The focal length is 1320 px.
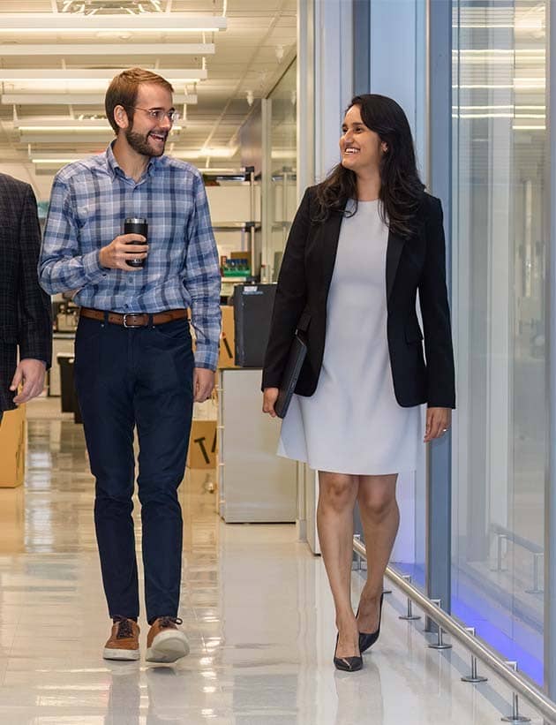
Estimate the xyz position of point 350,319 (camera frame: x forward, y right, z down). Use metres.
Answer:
(3.63, 0.20, -0.12)

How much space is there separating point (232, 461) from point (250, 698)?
3.39 meters

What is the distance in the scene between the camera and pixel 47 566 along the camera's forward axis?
552cm

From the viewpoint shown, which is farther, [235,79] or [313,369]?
[235,79]

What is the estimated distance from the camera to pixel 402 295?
3605 mm

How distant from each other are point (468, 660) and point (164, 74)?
6484mm

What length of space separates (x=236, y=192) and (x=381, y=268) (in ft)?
30.2

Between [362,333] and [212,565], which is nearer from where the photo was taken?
[362,333]

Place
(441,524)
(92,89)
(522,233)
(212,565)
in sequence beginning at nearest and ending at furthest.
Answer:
(522,233)
(441,524)
(212,565)
(92,89)

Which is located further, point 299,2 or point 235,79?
point 235,79

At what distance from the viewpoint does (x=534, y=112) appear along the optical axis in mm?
3367

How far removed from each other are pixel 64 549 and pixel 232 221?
7046 millimetres

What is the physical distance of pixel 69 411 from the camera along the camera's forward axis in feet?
47.4

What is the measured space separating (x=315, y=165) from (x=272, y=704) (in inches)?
115

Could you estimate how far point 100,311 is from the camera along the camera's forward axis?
144 inches

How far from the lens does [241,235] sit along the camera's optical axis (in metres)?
15.2

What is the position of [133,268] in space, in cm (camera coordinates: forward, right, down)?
(346, -38, -25)

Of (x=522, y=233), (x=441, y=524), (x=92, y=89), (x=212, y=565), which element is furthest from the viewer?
(x=92, y=89)

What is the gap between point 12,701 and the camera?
3.42 m

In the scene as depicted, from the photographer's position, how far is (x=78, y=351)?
12.2ft

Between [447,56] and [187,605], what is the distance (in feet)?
6.90

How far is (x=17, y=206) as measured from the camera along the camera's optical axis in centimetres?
340

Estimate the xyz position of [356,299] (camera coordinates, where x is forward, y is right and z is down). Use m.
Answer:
(3.63, 0.22, -0.17)
